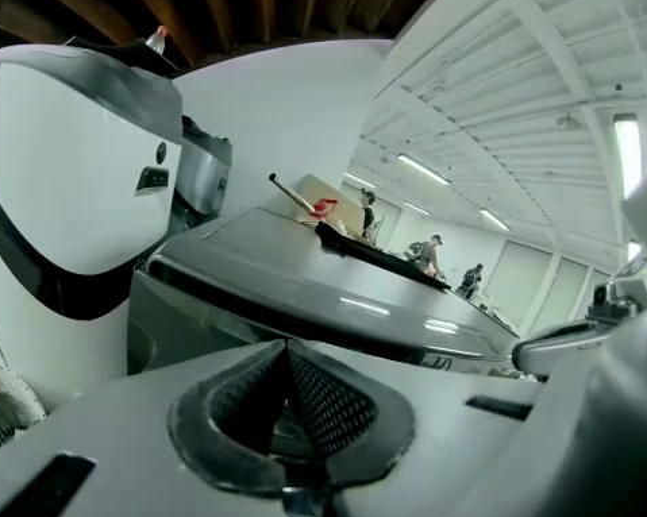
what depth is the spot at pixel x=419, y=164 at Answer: roughly 3.37 m
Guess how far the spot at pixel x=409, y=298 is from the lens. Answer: roughly 0.27 m
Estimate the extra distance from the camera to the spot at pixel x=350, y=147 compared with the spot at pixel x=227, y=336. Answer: roughly 1.35 m
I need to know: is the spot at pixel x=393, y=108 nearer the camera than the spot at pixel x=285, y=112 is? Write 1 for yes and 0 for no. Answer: 0
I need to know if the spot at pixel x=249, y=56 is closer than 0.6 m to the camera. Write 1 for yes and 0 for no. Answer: 0
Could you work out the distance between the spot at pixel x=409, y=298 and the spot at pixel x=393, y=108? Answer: roughly 2.92 m
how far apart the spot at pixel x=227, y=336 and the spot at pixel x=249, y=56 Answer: roughly 1.76 m
